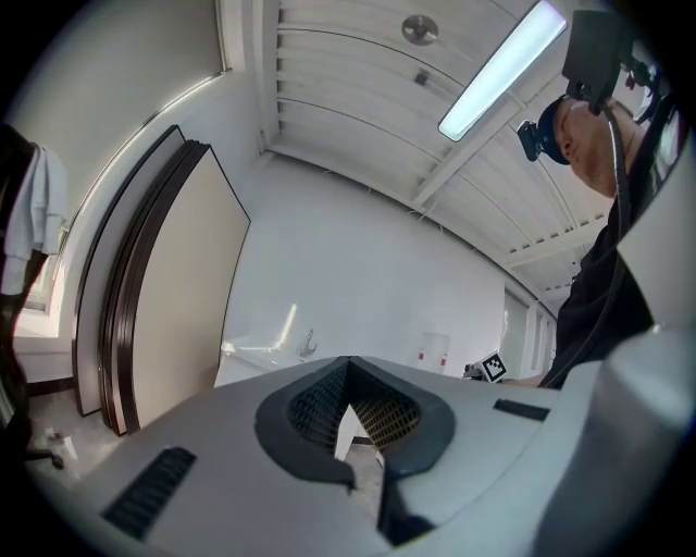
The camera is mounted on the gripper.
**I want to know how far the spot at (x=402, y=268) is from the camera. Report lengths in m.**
1.79

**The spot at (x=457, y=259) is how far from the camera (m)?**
2.05

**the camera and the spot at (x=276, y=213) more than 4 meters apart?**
nope

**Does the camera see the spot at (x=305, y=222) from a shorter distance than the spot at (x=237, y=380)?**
nope

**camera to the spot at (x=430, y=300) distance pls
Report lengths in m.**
1.79

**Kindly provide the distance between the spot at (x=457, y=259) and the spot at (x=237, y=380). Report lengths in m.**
2.69

